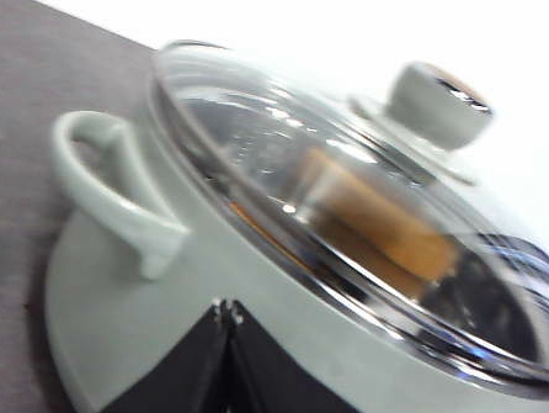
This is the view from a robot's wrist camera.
**Question:** Looking at the picture, what's the actual width of the knob? Round it. Say it as you would aloud.
**Answer:** Three centimetres

**Question:** How long is the knob please? Round it. Say it as you would aloud.
**Answer:** Four centimetres

